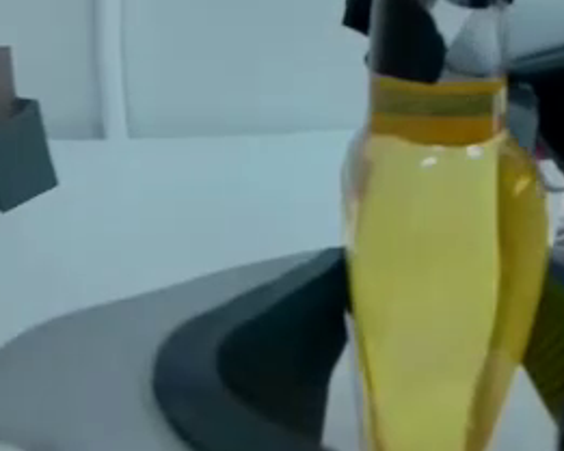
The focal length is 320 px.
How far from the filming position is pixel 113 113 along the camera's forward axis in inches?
20.52

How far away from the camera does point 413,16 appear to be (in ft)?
0.20

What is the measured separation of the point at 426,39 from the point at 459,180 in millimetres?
35

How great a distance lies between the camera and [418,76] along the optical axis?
65 millimetres

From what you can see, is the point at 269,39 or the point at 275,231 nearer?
the point at 269,39

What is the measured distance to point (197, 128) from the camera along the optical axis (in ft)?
1.82

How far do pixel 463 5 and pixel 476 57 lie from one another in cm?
1.3

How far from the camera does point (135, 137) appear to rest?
1.842ft

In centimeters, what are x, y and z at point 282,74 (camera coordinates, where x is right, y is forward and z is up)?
(-1.1, 50.9, 24.1)

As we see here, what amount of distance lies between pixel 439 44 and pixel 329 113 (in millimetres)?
508

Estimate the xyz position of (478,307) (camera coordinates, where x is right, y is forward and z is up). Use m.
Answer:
(0.050, 0.082, -0.026)

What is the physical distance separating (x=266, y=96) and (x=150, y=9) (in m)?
0.24

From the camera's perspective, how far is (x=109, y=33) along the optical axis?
0.46 meters

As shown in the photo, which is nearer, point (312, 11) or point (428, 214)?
point (428, 214)

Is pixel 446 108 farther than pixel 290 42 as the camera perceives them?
No

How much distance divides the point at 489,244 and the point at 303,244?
0.57 metres

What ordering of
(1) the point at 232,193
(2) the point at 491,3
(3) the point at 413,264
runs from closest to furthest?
1. (2) the point at 491,3
2. (3) the point at 413,264
3. (1) the point at 232,193

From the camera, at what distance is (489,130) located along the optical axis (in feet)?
0.21

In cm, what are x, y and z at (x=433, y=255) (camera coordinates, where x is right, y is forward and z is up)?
(3.6, 7.9, -0.9)

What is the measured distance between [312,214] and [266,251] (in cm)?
10.8

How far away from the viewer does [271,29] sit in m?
0.47

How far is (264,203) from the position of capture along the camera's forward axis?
1.992 feet

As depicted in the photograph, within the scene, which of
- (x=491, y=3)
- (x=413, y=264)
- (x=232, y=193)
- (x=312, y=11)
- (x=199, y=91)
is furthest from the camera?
(x=232, y=193)
